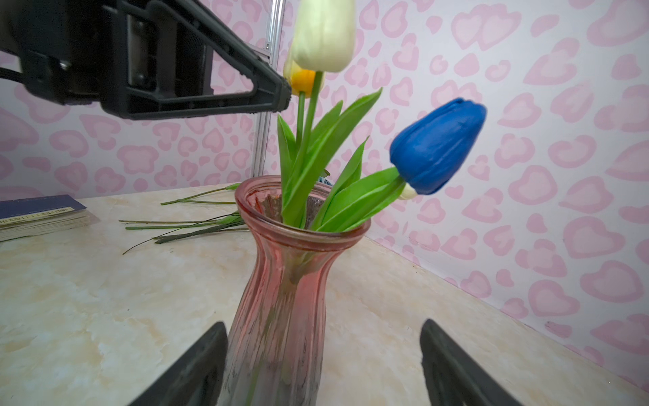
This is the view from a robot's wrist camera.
Tell me the sideways offset of the vase relative to the end effector.
A) 33 mm right B) 33 mm left
B
Please estimate how far the vase lies ahead of the gripper tips along its pointing axis.
A) 151 mm B) 49 mm C) 267 mm D) 86 mm
B
How far apart are the jaw tips and the blue tulip?
A) 50 mm B) 90 mm
B
What's the gripper-frame vertical offset between the gripper's line and the vase?
A) 72 mm down B) 72 mm up
A
